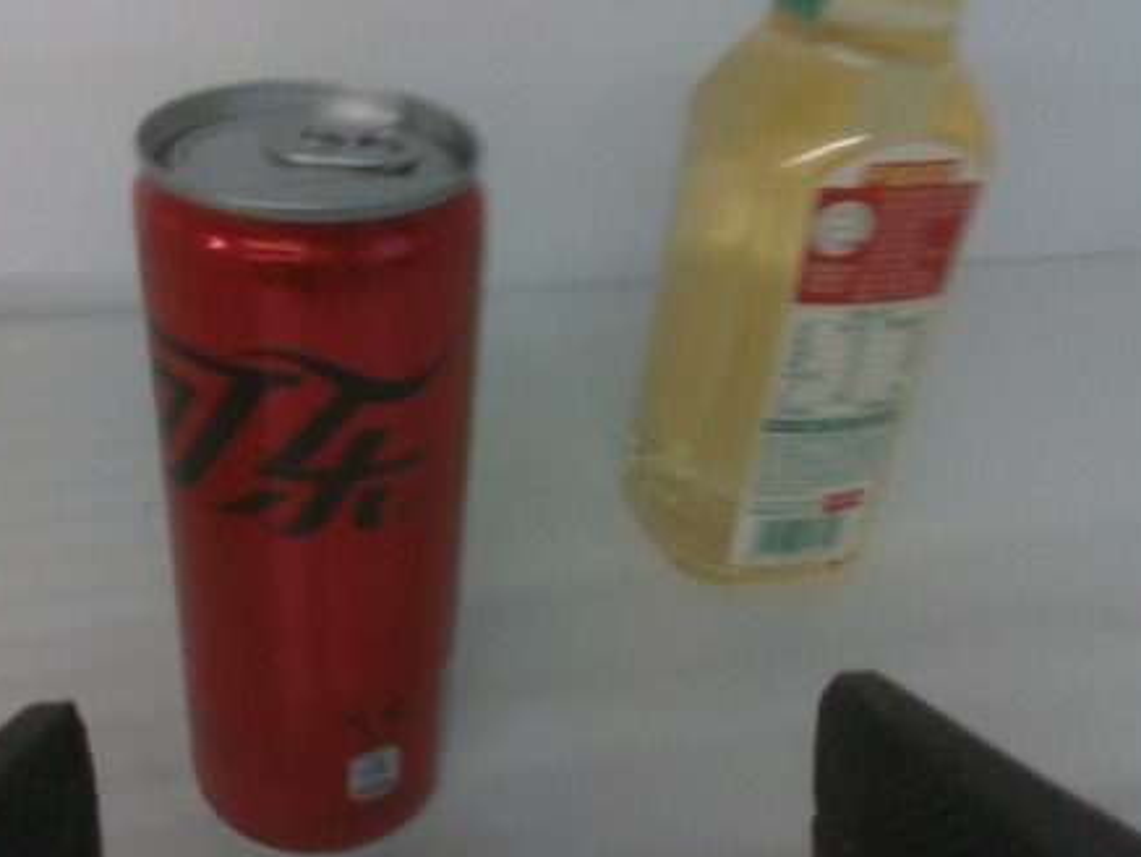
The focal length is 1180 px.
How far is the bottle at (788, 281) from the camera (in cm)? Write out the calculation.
True size ≈ 6.8 cm
Endpoints: (666, 260), (941, 309)
Size in pixels = √((941 − 666)² + (309 − 260)²) = 279 px
Depth = focal length × true size / size in pixels = 1180 × 6.8 / 279 = 28.8 cm
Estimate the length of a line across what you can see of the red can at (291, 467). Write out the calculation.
True size ≈ 5.4 cm
Endpoints: (165, 467), (466, 467)
Size in pixels = 466 − 165 = 301 px
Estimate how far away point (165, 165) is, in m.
0.178
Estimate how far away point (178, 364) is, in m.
0.185
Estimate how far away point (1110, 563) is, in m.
0.368
